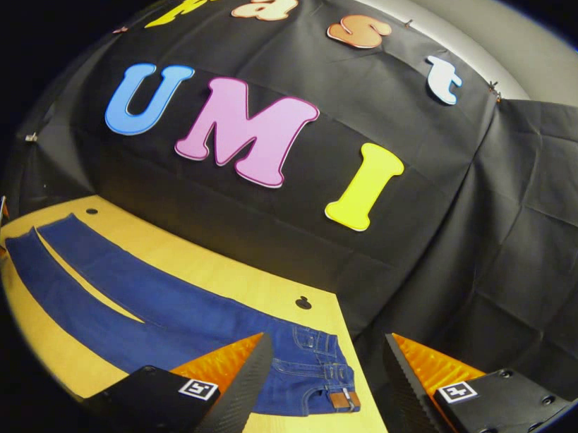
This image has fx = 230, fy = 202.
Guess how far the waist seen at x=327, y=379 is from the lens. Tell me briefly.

Looks like 0.339 m.

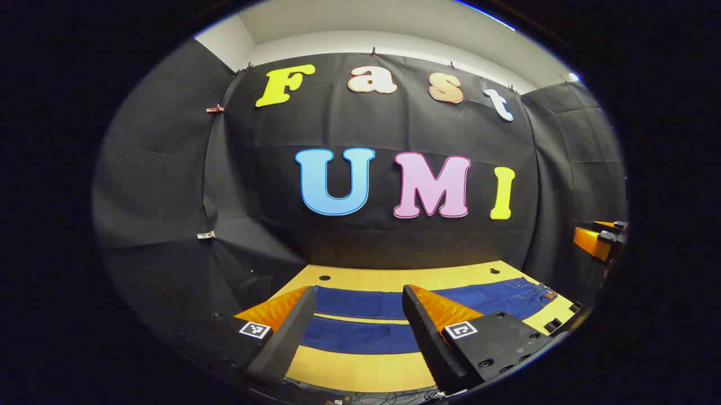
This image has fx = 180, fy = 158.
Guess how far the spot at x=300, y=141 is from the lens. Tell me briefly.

Looks like 0.693 m.

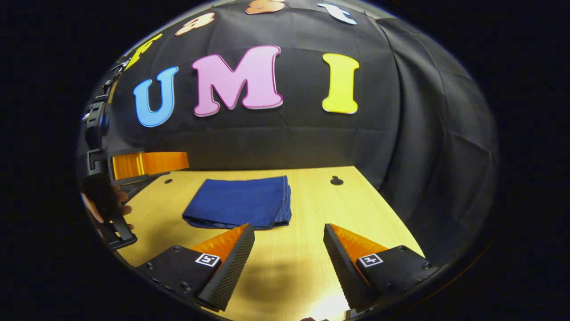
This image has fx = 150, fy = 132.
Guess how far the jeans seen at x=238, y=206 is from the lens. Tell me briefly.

Looks like 0.400 m.

